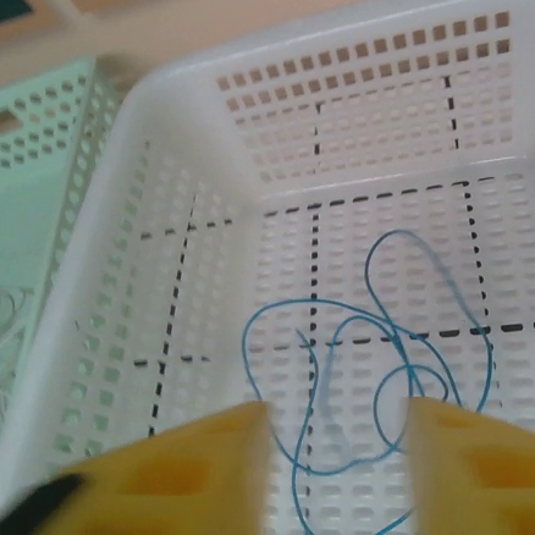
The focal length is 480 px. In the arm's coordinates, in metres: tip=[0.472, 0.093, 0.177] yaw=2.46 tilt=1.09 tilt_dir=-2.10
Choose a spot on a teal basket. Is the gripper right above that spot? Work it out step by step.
Teal basket: at (20, 147)
Going straight down, the gripper lands at: (436, 510)
Offset right in the picture ≈ -0.313 m
Offset up in the picture ≈ 0.283 m
Picture right, in the arm's axes = (cos(yaw), sin(yaw)) = (cos(2.46), sin(2.46)) = (-0.777, 0.630)
Picture up, in the arm's axes = (-sin(yaw), cos(yaw)) = (-0.630, -0.777)
Move = offset right * picture right + offset up * picture up = -0.313 * (-0.777, 0.630) + 0.283 * (-0.630, -0.777) = (0.065, -0.417) m
Goal = tip + move = (0.472, 0.093) + (0.065, -0.417) = (0.537, -0.324) m
Distance to move = sqrt(0.065^2 + (-0.417)^2) = 0.422 m
Lined up (within 0.02 m)? 0.422 >= 0.02, so no
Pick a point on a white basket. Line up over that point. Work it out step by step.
White basket: at (522, 119)
Going straight down, the gripper lands at: (436, 510)
Offset right in the picture ≈ 0.079 m
Offset up in the picture ≈ 0.192 m
Picture right, in the arm's axes = (cos(yaw), sin(yaw)) = (cos(2.46), sin(2.46)) = (-0.777, 0.630)
Picture up, in the arm's axes = (-sin(yaw), cos(yaw)) = (-0.630, -0.777)
Move = offset right * picture right + offset up * picture up = 0.079 * (-0.777, 0.630) + 0.192 * (-0.630, -0.777) = (-0.182, -0.099) m
Goal = tip + move = (0.472, 0.093) + (-0.182, -0.099) = (0.290, -0.006) m
Distance to move = sqrt((-0.182)^2 + (-0.099)^2) = 0.207 m
Already lined up (within 0.02 m)? 0.207 >= 0.02, so no
